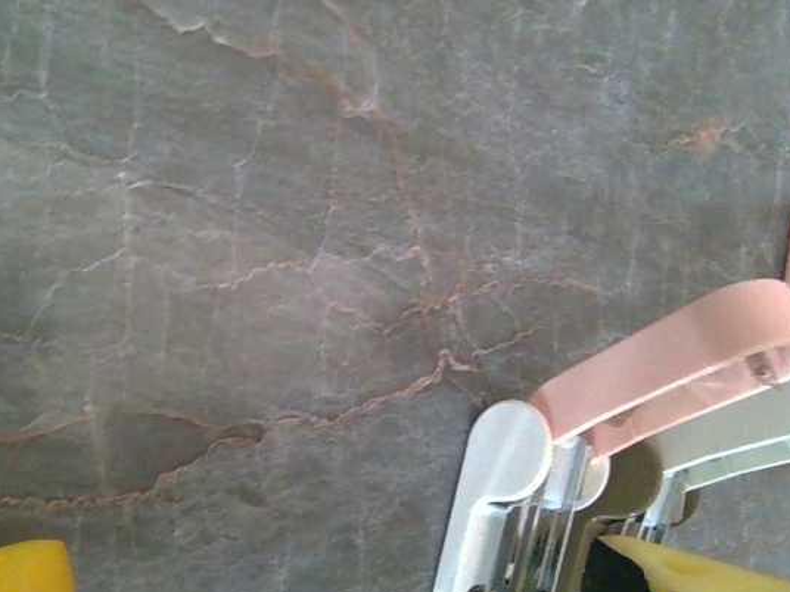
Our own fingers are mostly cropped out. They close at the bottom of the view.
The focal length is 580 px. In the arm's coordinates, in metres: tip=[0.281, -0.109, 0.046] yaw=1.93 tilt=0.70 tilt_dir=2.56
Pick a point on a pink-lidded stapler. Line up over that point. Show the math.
Pink-lidded stapler: pixel (503, 530)
Spot straight below the gripper: (231, 508)
Error right in the picture: about 0.071 m
Error up in the picture: about -0.016 m
Picture right, in the arm's axes = (cos(yaw), sin(yaw)) = (cos(1.93), sin(1.93)) = (-0.352, 0.936)
Picture up, in the arm's axes = (-sin(yaw), cos(yaw)) = (-0.936, -0.352)
Move = error right * picture right + error up * picture up = 0.071 * (-0.352, 0.936) + (-0.016) * (-0.936, -0.352) = (-0.010, 0.072) m
Target = tip + move = (0.281, -0.109) + (-0.010, 0.072) = (0.271, -0.037) m
Length of the move = sqrt((-0.010)^2 + 0.072^2) = 0.073 m
Lined up before the move (within 0.02 m)? 0.073 >= 0.02, so no
